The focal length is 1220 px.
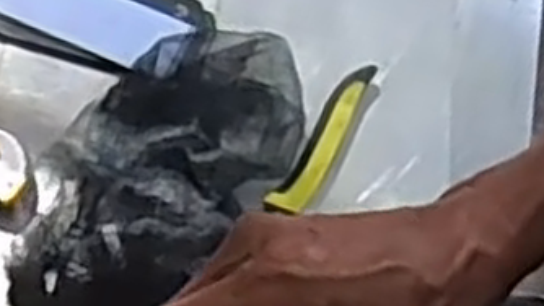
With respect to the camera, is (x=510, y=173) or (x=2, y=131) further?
(x=2, y=131)

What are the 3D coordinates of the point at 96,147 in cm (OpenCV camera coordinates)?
(-9.1, -0.3, 63.5)

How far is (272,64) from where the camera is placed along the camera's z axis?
2.264 ft

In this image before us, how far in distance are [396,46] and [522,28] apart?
7.7cm

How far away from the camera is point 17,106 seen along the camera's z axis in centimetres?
70.2

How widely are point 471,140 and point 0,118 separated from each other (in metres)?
0.272

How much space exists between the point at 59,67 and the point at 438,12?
22.8cm

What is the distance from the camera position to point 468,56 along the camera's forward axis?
0.729 metres

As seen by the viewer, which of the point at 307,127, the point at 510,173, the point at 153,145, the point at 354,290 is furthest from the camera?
the point at 307,127

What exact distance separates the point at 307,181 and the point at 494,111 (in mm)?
123

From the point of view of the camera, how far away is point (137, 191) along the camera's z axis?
0.638m

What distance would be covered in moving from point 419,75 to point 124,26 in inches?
6.84

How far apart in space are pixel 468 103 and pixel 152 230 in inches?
8.12

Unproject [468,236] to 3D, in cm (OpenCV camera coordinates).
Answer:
(6.7, 2.9, 41.8)

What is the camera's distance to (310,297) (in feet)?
1.275

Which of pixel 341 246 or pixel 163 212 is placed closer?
pixel 341 246

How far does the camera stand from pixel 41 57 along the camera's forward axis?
0.710m

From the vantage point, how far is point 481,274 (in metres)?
0.407

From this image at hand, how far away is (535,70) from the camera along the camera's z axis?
72.6 centimetres

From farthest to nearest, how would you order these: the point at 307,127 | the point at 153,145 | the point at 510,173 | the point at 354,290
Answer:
1. the point at 307,127
2. the point at 153,145
3. the point at 510,173
4. the point at 354,290

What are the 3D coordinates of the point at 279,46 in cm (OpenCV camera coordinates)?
(0.4, -6.0, 68.8)

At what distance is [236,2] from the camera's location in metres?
0.729

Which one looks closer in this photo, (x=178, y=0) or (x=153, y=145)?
(x=153, y=145)
